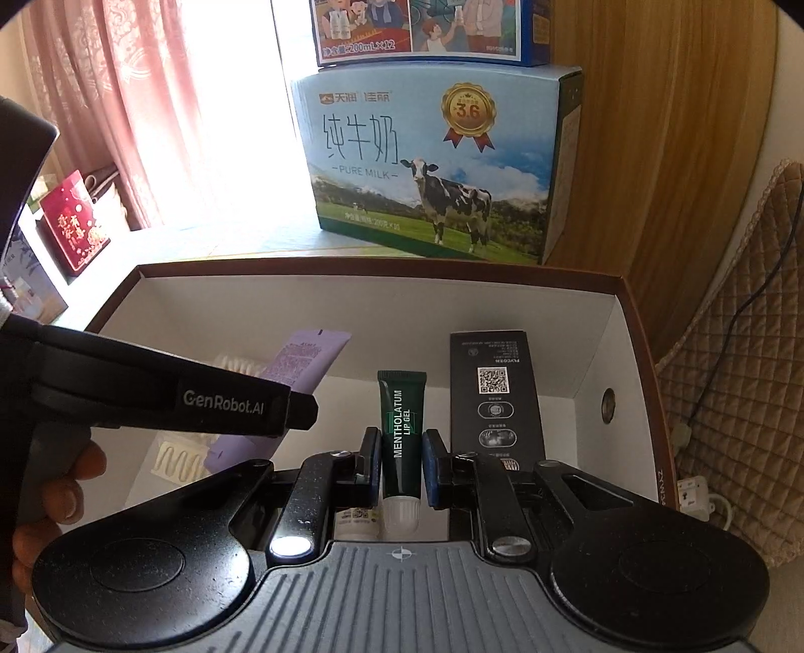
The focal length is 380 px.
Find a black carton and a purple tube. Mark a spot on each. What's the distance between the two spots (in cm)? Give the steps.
Black carton: pixel (494, 391), depth ≈ 18.6 cm
Purple tube: pixel (300, 361), depth ≈ 20.6 cm
Offset across the image ≈ 10.4 cm
Depth offset = 20.6 - 18.6 = 2.0 cm
Total distance = sqrt(offset across the image^2 + depth offset^2) = sqrt(10.4^2 + 2.0^2) = 10.6 cm
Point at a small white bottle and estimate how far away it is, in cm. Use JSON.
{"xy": [353, 520], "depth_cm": 20.1}
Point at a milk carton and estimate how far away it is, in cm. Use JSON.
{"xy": [431, 160], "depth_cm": 31.0}
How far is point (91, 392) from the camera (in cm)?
6.4
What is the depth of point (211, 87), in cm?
101.4
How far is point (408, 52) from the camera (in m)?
0.268
